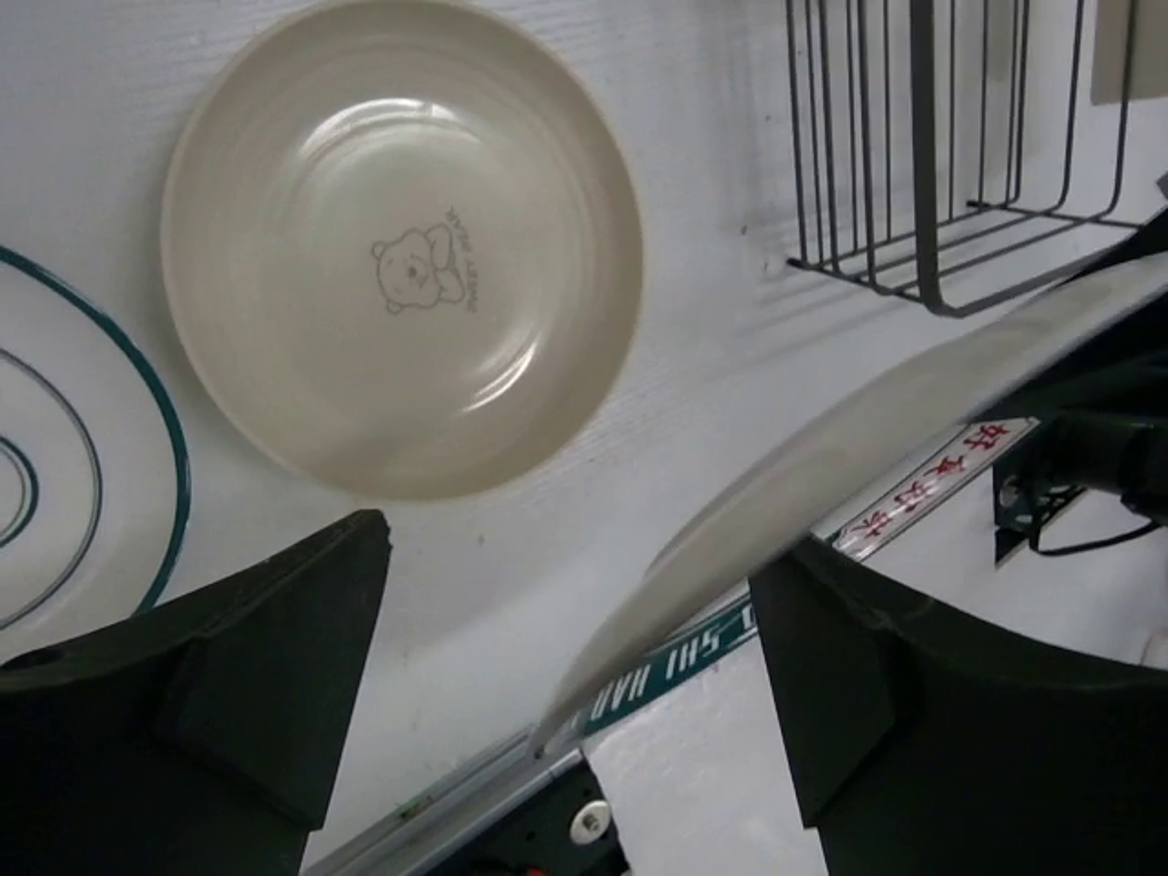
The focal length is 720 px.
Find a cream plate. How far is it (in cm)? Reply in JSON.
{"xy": [402, 247], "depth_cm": 29.4}
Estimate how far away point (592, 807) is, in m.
0.44
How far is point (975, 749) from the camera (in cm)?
6.0
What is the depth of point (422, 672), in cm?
35.3
